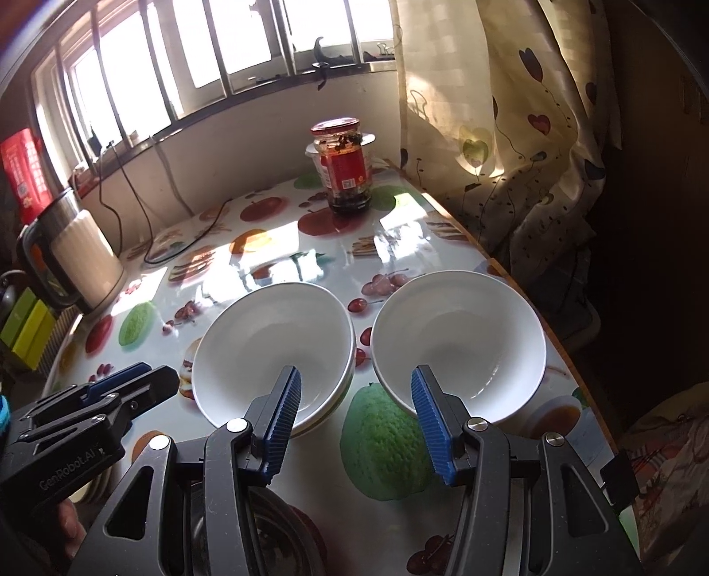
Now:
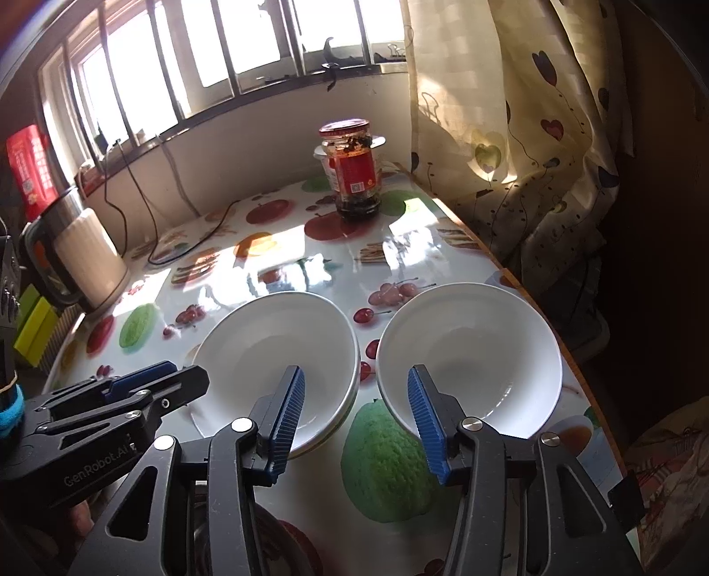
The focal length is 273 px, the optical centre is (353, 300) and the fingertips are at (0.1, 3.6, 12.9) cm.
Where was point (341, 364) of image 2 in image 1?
[337, 350]
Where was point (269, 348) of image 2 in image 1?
[268, 336]
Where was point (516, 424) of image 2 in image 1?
[503, 401]
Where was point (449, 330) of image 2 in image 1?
[438, 315]
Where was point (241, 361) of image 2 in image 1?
[242, 349]
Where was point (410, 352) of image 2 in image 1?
[402, 336]
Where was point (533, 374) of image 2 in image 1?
[519, 355]
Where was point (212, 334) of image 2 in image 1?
[213, 324]
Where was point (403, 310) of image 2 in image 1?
[393, 297]
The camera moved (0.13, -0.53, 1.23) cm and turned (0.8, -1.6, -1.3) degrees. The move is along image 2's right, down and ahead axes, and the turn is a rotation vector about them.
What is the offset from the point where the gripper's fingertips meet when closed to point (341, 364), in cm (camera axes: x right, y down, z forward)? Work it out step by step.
In image 1: (337, 350)
Lens distortion: too large to triangulate
Estimated depth ≈ 14.4 cm
Right of the camera = (x − centre x) × depth ÷ focal length = (341 − 353) × 14.4 ÷ 273 = -0.6 cm
Down from the camera = (y − centre y) × depth ÷ focal length = (364 − 300) × 14.4 ÷ 273 = 3.4 cm
Offset = (right, down, depth) − fingertips = (-0.6, 3.4, 14.4) − (0.1, 3.6, 12.9) = (-0.7, -0.2, 1.5) cm
Is that point where the fingertips would close? maybe
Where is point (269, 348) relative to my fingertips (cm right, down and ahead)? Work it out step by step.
In image 1: (268, 336)
Lens distortion: too large to triangulate
Estimated depth ≈ 16.7 cm
Right of the camera ≈ -5.4 cm
Down from the camera ≈ 3.0 cm
Offset = (right, down, depth) − fingertips = (-5.4, 3.0, 16.7) − (0.1, 3.6, 12.9) = (-5.5, -0.6, 3.8) cm
Is that point where the fingertips would close? no
